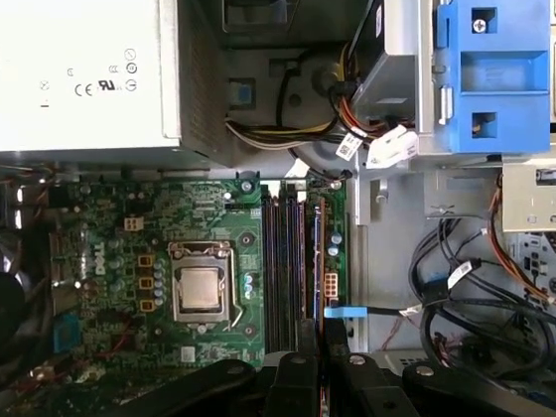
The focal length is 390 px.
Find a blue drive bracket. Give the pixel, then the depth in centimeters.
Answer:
(491,60), 16.5 centimeters

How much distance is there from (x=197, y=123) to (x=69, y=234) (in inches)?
7.29

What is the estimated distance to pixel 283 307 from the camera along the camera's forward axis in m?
0.314

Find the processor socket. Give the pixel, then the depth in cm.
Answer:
(200, 288), 31.9 cm

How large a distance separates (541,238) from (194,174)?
0.927 feet

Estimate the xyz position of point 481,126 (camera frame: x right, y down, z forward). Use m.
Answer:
(0.086, -0.035, 0.163)

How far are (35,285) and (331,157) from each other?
0.773 feet

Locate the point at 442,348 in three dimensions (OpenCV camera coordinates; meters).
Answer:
(0.116, 0.099, 0.270)

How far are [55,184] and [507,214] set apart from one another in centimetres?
31.0

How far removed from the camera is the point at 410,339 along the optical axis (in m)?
0.334

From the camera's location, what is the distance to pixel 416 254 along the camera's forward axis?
329 millimetres

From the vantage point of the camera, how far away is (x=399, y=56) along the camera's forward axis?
172 millimetres

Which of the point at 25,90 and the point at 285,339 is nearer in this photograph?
the point at 25,90

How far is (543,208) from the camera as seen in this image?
0.170 m

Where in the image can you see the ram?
(320, 269)

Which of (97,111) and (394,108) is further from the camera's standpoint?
(394,108)

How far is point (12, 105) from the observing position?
179 mm

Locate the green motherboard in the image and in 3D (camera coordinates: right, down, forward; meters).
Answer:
(110, 218), at (-0.137, 0.009, 0.324)

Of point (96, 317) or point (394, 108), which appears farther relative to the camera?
point (96, 317)

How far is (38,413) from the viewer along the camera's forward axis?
271 millimetres

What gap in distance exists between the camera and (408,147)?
0.193 metres
